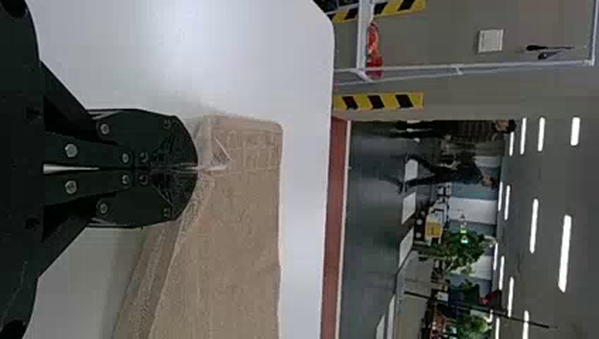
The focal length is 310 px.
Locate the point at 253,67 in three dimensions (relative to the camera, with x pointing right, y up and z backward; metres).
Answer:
(-0.063, 0.139, -0.419)

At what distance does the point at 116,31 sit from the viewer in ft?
0.84

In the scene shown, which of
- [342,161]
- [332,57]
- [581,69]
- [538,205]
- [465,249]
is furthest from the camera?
[465,249]

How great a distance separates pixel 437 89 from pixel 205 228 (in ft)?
6.34

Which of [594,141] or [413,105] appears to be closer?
[413,105]

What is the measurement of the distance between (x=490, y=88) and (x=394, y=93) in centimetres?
55.1

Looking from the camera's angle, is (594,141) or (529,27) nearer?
(529,27)

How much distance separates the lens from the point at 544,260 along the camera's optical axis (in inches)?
239.46

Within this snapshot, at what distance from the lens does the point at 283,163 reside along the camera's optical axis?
500 mm

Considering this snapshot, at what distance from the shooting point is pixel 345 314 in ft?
11.61

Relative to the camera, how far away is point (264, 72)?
1.446ft

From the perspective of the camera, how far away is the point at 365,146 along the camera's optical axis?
3.75 metres

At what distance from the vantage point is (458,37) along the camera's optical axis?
6.090 feet

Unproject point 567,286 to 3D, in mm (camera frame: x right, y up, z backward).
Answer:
(4267, -1882, -4836)

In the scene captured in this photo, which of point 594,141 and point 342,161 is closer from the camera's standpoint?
point 342,161

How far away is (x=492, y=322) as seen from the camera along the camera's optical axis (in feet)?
35.40

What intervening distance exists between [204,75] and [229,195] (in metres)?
0.14

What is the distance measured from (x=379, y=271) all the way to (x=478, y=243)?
5.19 metres

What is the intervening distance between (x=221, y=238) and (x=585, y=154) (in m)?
6.02

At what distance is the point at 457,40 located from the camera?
185.9 centimetres

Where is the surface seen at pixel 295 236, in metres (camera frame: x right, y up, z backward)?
(-0.007, -0.124, -0.554)

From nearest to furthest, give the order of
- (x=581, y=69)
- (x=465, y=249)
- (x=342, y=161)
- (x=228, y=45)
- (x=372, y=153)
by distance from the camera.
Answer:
(x=228, y=45)
(x=581, y=69)
(x=342, y=161)
(x=372, y=153)
(x=465, y=249)

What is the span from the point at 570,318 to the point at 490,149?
9597 millimetres
